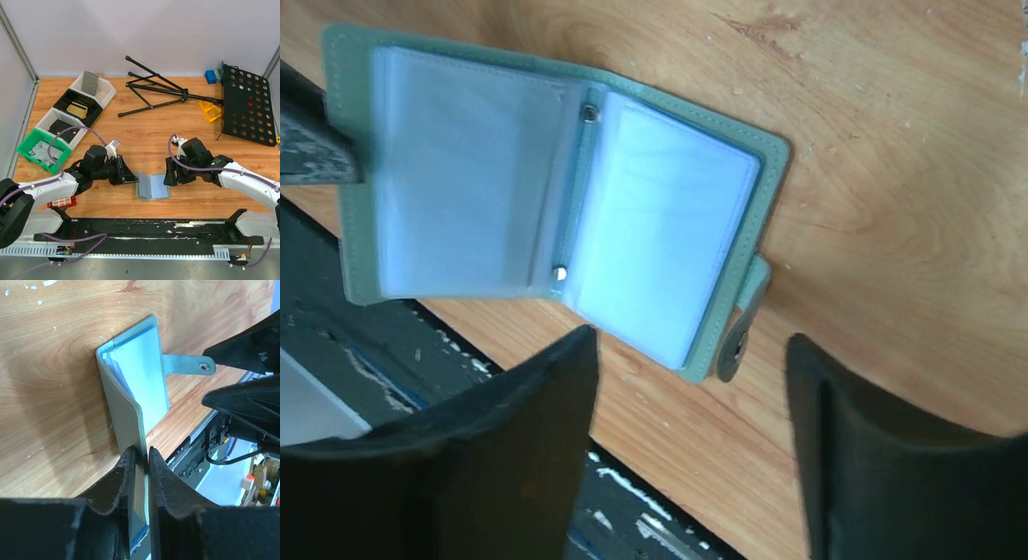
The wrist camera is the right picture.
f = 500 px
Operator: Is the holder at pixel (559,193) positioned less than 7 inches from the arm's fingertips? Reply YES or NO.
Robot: YES
